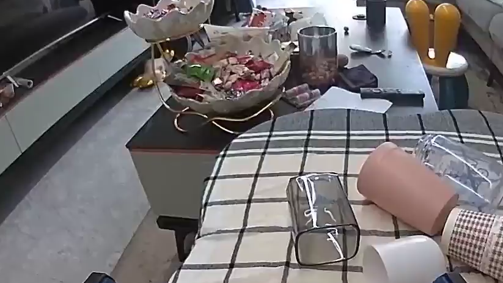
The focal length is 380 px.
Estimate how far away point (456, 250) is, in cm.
35.1
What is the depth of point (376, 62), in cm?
106.4
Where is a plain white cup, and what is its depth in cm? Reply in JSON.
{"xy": [402, 268], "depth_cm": 30.4}
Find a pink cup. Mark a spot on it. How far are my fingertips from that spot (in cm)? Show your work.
Where the fingertips would meet: pixel (273, 268), depth ≈ 13.1 cm
Pink cup: pixel (392, 177), depth ≈ 40.9 cm
Forward = object depth − fingertip depth = 40.9 − 13.1 = 27.8 cm
Right of the fingertips ≈ 13.4 cm
Down from the fingertips ≈ -2.7 cm
Straight-line distance = √(forward² + right² + down²) = √(27.8² + 13.4² + (-2.7)²) = 31.0 cm
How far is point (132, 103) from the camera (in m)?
2.014
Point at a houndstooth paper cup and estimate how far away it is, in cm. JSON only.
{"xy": [491, 244], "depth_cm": 32.0}
